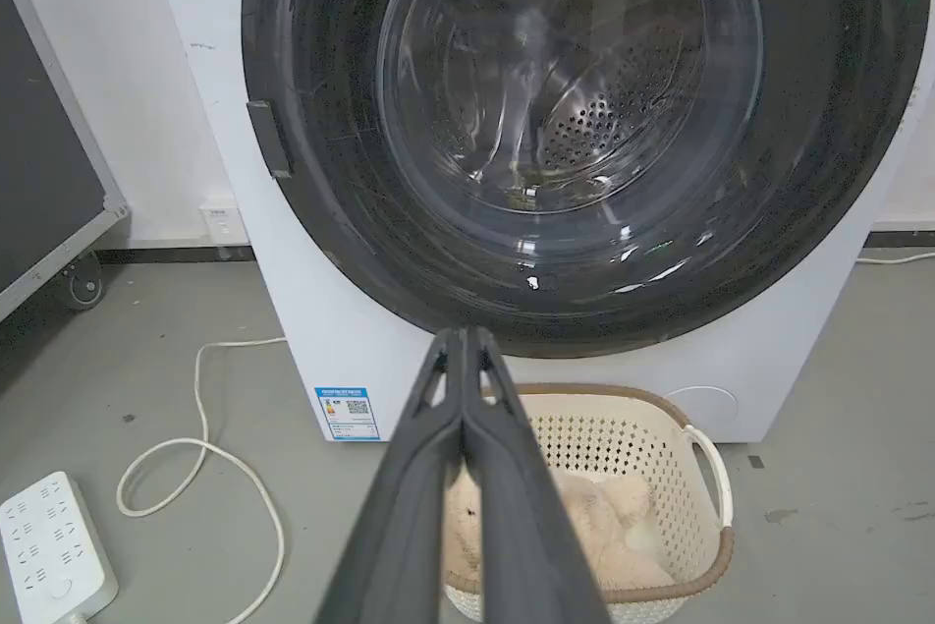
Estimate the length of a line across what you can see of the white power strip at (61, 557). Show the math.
Actual span ≈ 10.8 cm
Opposite edges: (12, 578), (99, 542)
Span in pixels = √((99 - 12)² + (578 - 542)²) = 94 px
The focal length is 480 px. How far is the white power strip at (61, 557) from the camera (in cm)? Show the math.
Depth = focal length · actual span / span in pixels = 480 · 10.8 / 94 = 55.1 cm
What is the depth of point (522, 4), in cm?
38.4
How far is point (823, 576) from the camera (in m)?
0.537
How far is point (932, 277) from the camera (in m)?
0.947
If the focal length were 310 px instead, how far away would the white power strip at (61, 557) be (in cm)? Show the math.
Depth = focal length · actual span / span in pixels = 310 · 10.8 / 94 = 35.6 cm
